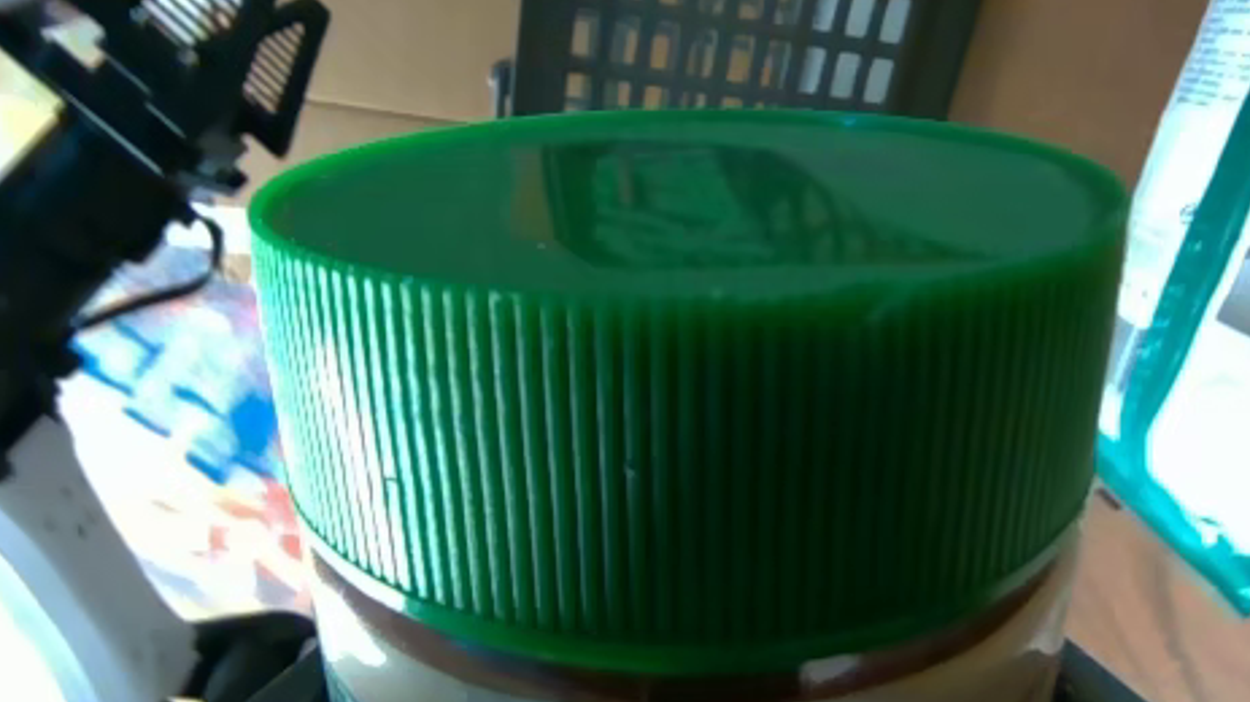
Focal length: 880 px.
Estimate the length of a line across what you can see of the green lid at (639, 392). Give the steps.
Real size ≈ 5.9 cm
Endpoints: (276, 392), (1097, 392)
Size in pixels = 1097 - 276 = 821 px
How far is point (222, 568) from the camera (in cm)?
114.1
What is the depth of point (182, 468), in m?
1.075
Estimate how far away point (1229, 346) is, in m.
0.287
